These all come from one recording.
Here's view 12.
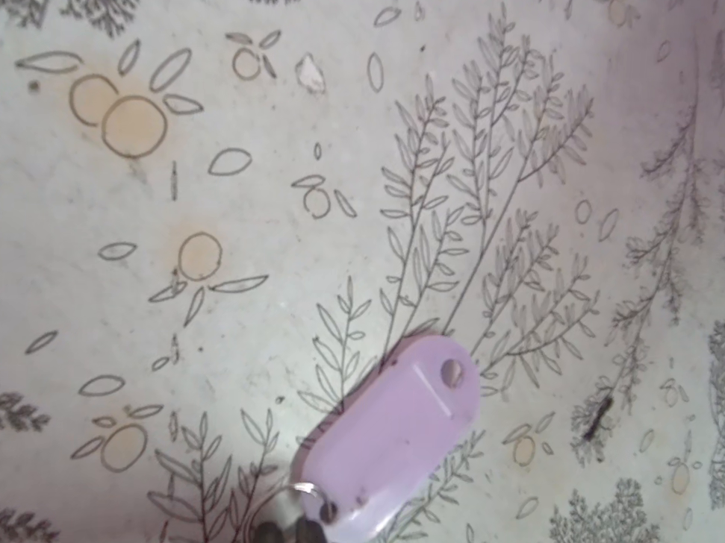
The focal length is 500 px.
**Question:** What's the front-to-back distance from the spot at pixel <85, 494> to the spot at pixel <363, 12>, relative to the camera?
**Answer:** 1.1 inches

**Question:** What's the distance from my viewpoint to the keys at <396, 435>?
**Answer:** 4.4 inches

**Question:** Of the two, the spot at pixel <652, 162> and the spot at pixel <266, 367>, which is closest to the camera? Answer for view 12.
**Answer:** the spot at pixel <266, 367>

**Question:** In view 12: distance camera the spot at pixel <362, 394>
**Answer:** 4.3 inches

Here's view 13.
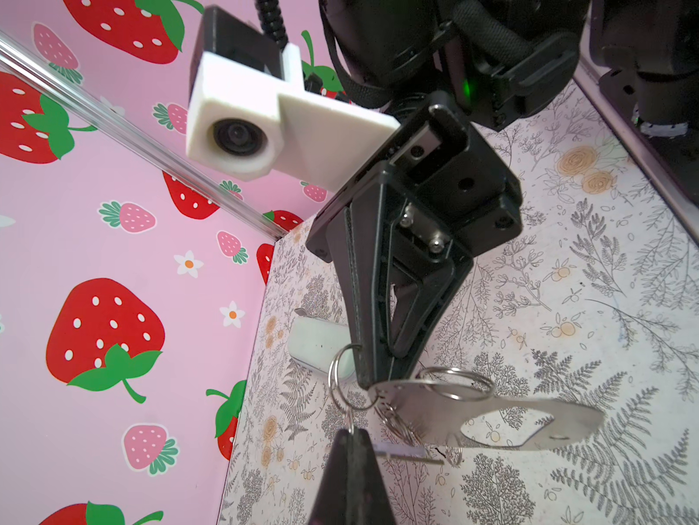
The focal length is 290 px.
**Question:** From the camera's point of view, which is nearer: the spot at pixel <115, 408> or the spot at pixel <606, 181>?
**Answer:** the spot at pixel <606, 181>

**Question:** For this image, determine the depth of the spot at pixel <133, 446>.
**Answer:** 19.5 inches

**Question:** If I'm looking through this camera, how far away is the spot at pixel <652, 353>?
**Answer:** 9.2 inches

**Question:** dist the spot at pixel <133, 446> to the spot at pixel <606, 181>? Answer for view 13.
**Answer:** 30.5 inches

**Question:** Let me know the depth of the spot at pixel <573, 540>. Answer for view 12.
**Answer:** 5.9 inches

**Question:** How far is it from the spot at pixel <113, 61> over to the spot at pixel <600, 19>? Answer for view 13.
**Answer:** 29.4 inches

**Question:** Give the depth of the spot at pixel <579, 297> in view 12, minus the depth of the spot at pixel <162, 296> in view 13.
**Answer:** -18.6 inches

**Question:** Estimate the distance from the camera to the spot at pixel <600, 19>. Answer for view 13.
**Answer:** 9.6 inches

